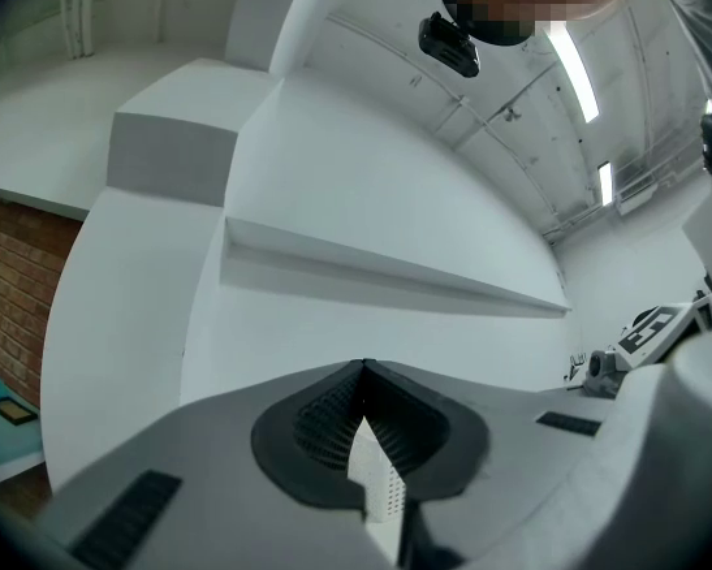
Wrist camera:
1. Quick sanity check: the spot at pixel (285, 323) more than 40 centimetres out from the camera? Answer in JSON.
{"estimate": true}
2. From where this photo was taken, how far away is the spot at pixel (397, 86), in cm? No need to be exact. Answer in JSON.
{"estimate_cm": 115}
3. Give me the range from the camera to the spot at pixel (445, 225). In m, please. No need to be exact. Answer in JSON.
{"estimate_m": 0.97}
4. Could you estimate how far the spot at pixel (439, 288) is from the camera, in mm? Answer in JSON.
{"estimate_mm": 1013}
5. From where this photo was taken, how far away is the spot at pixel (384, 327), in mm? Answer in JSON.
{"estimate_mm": 778}
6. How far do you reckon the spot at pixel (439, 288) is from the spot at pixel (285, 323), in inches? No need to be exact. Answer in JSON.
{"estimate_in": 31}
